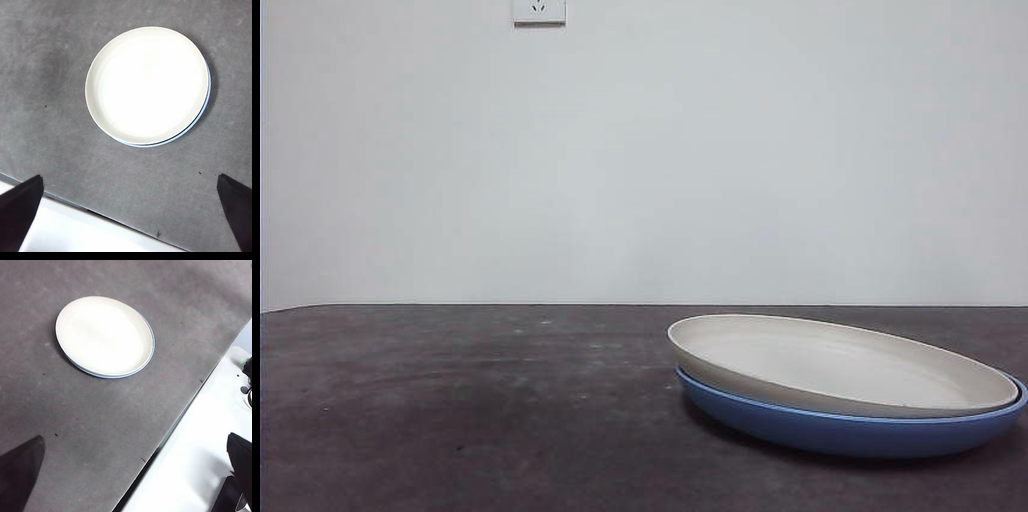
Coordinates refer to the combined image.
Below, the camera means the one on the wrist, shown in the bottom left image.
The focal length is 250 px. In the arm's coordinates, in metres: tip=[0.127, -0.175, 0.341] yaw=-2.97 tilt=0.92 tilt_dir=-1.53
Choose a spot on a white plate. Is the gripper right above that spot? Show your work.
White plate: pixel (104, 335)
Spot straight below the gripper: (104, 506)
Gap right in the image ≈ -0.024 m
Gap up in the image ≈ 0.330 m
Image right, in the arm's axes = (cos(yaw), sin(yaw)) = (cos(-2.97), sin(-2.97)) = (-0.985, -0.171)
Image up, in the arm's axes = (-sin(yaw), cos(yaw)) = (0.171, -0.985)
Move = gap right × image right + gap up × image up = -0.024 × (-0.985, -0.171) + 0.330 × (0.171, -0.985) = (0.080, -0.321) m
Goal = tip + move = (0.127, -0.175) + (0.080, -0.321) = (0.207, -0.496) m
Distance to move = √(0.080² + (-0.321)²) = 0.331 m
Lined up (within 0.02 m)? 0.331 ≥ 0.02, so no
